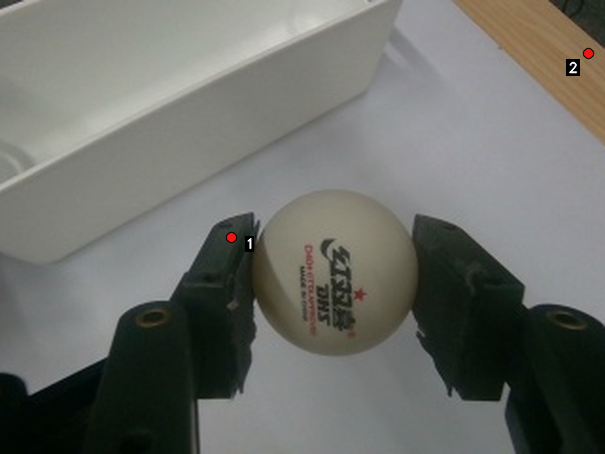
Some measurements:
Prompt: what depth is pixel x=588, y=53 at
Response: About 35.8 centimetres

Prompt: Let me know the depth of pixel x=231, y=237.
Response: About 9.3 centimetres

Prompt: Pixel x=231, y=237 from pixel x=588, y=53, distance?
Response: About 40.2 centimetres

